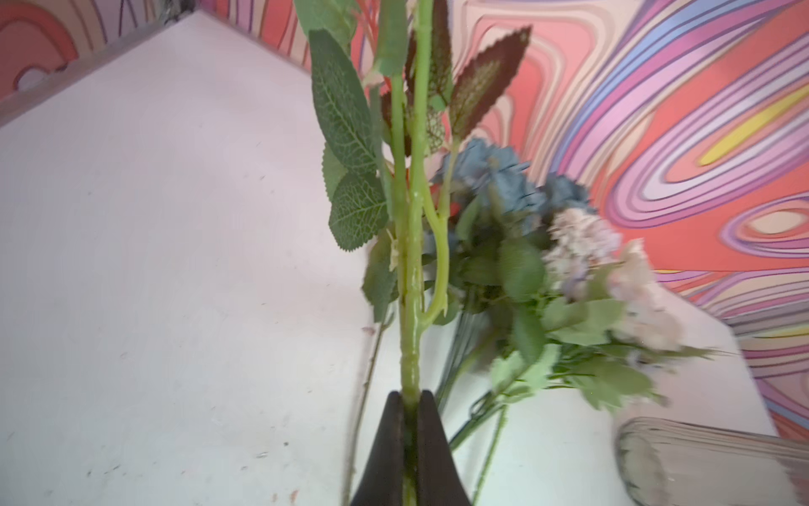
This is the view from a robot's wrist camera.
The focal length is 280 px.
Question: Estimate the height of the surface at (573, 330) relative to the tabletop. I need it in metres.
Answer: 0.114 metres

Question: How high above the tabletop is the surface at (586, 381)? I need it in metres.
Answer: 0.097 metres

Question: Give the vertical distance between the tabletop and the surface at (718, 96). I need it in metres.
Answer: 0.234 metres

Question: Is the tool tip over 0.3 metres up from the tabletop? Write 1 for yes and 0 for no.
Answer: 0

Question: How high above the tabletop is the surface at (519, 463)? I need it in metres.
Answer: 0.000 metres

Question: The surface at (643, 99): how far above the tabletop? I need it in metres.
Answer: 0.188 metres

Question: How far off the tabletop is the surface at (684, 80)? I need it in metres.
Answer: 0.224 metres

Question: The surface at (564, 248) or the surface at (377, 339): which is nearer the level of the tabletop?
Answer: the surface at (377, 339)

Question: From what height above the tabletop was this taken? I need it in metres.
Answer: 0.264 metres

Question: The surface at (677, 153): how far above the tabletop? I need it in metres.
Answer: 0.167 metres

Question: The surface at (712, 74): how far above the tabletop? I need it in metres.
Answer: 0.243 metres

